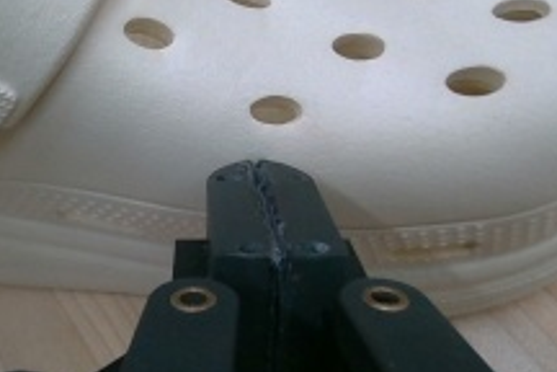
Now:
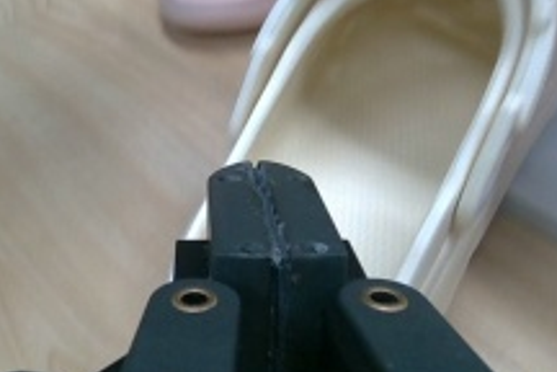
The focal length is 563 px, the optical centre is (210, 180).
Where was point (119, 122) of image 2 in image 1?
out of view
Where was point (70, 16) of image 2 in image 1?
out of view
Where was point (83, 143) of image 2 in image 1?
out of view
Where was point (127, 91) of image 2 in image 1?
out of view
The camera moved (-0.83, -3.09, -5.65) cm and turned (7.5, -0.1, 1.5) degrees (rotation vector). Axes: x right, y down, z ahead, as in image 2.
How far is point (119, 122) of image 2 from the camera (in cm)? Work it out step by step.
Same point in image 1: out of view, so can't triangulate
Estimated depth ≈ 30.7 cm
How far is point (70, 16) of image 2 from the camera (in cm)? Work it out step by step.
Same point in image 1: out of view, so can't triangulate
Estimated depth ≈ 38.1 cm
